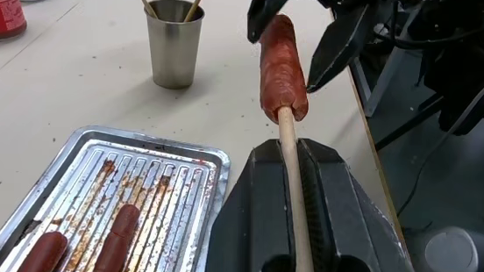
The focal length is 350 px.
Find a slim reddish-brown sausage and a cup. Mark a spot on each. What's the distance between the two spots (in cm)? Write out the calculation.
Slim reddish-brown sausage: at (283, 85), depth ~ 12.3 cm
Cup: at (174, 39), depth ~ 38.4 cm
Gap in the image plane ~ 13.4 cm
Depth gap = 38.4 - 12.3 = 26.1 cm
Straight-line distance = sqrt(gap in the image plane**2 + depth gap**2) = sqrt(13.4**2 + 26.1**2) = 29.3 cm
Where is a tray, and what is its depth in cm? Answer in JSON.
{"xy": [105, 168], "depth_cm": 30.5}
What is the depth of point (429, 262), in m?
0.42
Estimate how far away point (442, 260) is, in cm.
40.8
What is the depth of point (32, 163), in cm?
29.6
